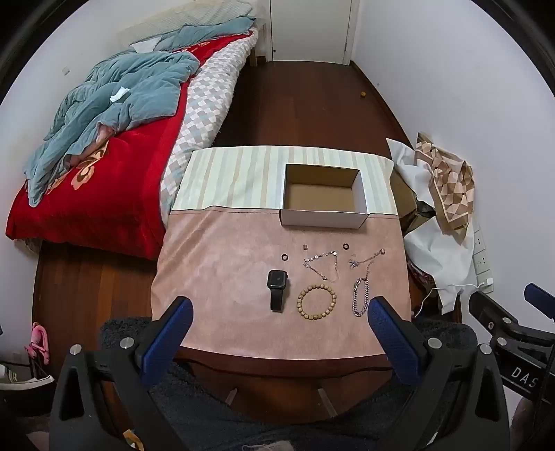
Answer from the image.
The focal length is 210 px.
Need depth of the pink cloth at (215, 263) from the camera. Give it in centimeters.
approximately 43.7 centimetres
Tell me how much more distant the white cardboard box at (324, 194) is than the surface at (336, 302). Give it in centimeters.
approximately 9.9 centimetres
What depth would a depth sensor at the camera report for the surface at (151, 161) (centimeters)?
approximately 48.9 centimetres
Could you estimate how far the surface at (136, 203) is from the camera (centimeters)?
approximately 47.0 centimetres
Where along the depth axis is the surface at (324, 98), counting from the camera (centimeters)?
approximately 140.6 centimetres
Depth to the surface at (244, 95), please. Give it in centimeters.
approximately 143.1 centimetres
